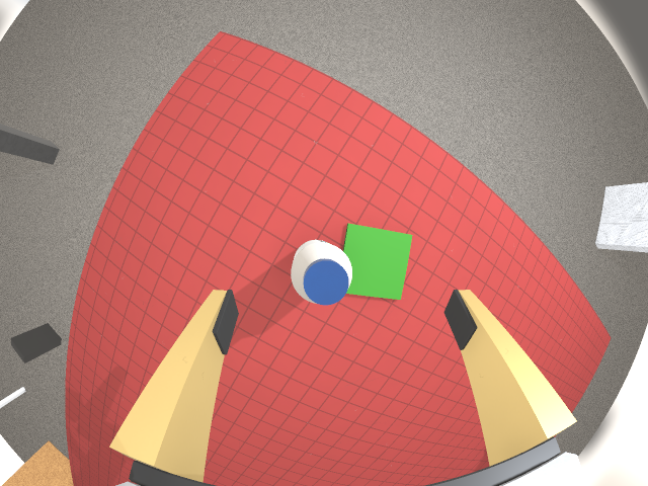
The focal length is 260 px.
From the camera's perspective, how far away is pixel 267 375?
0.949 ft

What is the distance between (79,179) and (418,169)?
1.418 m

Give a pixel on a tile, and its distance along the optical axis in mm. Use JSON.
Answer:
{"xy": [377, 260], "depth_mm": 288}

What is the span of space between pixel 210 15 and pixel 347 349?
149.3 centimetres

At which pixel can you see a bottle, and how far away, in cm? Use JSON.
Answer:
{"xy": [321, 273], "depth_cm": 16.9}

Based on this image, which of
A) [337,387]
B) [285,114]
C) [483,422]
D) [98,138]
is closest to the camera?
[483,422]

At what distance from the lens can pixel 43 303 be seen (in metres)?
0.832

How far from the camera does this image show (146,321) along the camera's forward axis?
0.273 m

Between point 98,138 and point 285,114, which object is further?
point 98,138

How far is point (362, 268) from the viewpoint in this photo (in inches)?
11.28

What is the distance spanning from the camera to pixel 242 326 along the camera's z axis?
0.284 m

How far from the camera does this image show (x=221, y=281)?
0.918 ft

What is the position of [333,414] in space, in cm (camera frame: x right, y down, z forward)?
(1.3, 23.1, 30.0)

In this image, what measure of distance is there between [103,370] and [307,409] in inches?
12.59

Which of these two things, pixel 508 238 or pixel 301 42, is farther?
pixel 301 42

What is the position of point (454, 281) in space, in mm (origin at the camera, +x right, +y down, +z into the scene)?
(167, 50, 305)

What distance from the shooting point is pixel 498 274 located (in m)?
0.312

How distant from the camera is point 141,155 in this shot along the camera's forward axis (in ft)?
0.861

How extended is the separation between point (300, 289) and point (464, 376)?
0.304m
